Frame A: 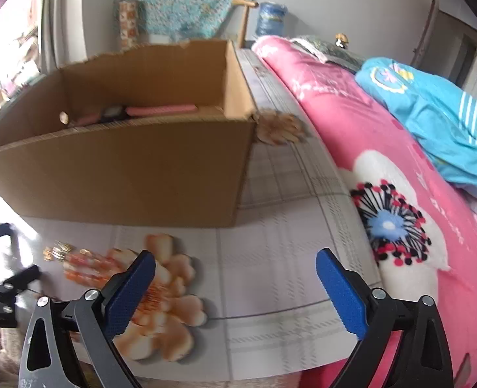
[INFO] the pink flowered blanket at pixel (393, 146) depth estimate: 0.267 metres
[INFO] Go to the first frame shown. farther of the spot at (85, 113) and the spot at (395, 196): The spot at (85, 113)
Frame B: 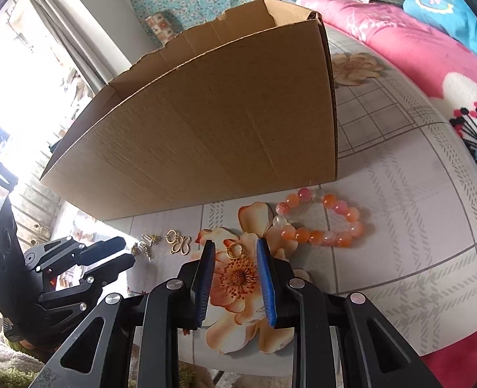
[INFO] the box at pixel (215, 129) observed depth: 0.099 metres
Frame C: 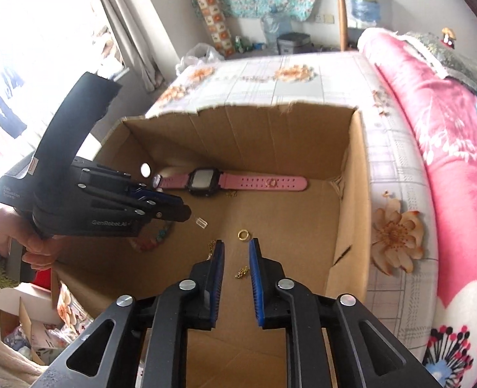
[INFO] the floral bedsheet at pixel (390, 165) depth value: 0.207 metres
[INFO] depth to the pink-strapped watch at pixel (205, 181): 0.264 metres
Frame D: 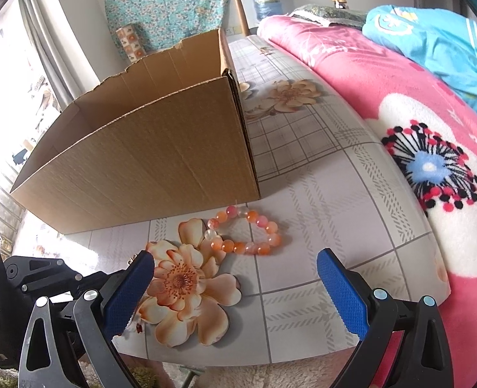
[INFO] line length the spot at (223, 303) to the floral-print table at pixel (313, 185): 0.117 metres
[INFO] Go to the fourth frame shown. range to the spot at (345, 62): 0.246 metres
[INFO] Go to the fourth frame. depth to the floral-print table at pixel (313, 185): 0.159 metres
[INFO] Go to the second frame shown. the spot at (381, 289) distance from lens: 0.085 metres
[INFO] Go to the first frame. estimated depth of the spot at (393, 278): 0.143 metres
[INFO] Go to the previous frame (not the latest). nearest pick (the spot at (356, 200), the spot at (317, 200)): The spot at (356, 200)
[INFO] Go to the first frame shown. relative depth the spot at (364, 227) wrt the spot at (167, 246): 0.027 metres
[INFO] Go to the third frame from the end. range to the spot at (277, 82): 0.074 metres
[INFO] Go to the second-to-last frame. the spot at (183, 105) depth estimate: 0.428 metres
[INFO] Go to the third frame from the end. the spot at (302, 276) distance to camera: 0.115 metres
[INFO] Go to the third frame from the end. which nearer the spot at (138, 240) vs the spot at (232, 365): The spot at (232, 365)
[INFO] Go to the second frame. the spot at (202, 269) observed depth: 0.089 metres
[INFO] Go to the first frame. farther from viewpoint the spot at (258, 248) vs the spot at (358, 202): The spot at (358, 202)
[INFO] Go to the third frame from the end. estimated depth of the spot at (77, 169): 0.126 metres
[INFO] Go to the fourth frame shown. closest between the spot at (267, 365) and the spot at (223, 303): The spot at (267, 365)
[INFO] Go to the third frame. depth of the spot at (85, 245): 0.206 metres
